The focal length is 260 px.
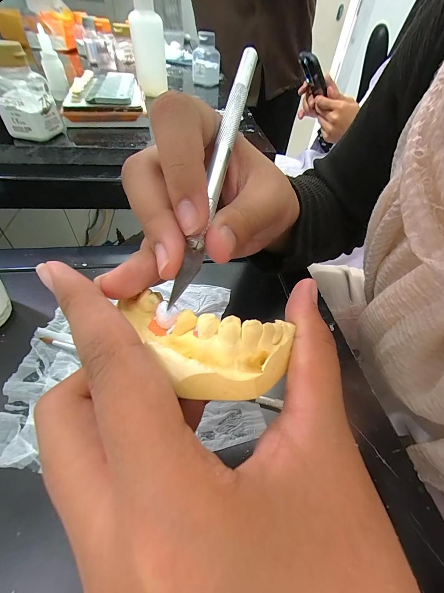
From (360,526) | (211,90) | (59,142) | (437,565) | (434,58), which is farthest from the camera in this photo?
(211,90)

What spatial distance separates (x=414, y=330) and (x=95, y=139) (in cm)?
37.2

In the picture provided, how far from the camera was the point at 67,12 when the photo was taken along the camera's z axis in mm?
590

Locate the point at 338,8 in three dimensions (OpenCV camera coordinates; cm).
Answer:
(59.2, -145.8, 129.5)

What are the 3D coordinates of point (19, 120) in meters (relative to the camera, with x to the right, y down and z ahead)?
(-0.194, -0.169, 0.246)

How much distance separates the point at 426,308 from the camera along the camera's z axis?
0.516 ft

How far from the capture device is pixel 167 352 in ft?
0.245

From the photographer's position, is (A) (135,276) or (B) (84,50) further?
(B) (84,50)

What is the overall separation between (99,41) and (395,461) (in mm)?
773

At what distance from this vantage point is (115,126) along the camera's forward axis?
0.303 meters

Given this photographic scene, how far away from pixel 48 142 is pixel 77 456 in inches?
12.22

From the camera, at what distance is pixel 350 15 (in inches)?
52.85

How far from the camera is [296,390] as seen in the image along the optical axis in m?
0.080

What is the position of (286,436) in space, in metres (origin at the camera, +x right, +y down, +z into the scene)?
(0.018, 0.040, 0.072)

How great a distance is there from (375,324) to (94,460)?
8.11 inches

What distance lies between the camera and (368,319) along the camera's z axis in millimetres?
211

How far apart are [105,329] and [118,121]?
1.074ft

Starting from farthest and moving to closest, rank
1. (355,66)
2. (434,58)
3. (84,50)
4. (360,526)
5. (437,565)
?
(355,66) > (84,50) > (434,58) > (437,565) > (360,526)

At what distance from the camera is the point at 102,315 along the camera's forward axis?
0.071m

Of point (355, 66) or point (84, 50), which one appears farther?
point (355, 66)

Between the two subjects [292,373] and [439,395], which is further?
[439,395]

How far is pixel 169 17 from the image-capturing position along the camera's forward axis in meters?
1.029

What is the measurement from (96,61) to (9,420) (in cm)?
68.5
